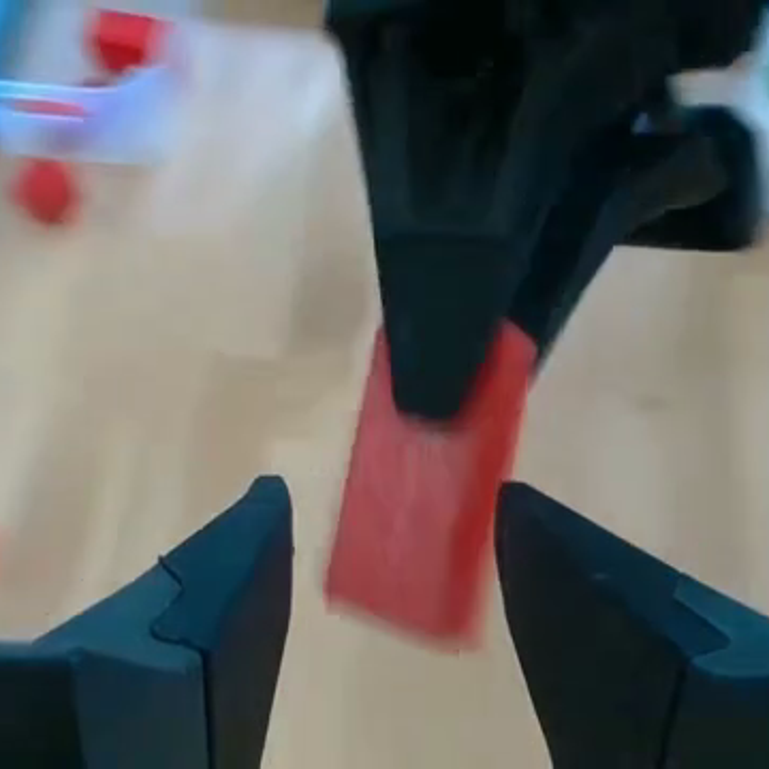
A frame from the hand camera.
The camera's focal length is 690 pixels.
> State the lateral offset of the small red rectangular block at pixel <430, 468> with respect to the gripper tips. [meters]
right 0.009
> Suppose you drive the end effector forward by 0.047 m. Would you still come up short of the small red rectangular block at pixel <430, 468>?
No
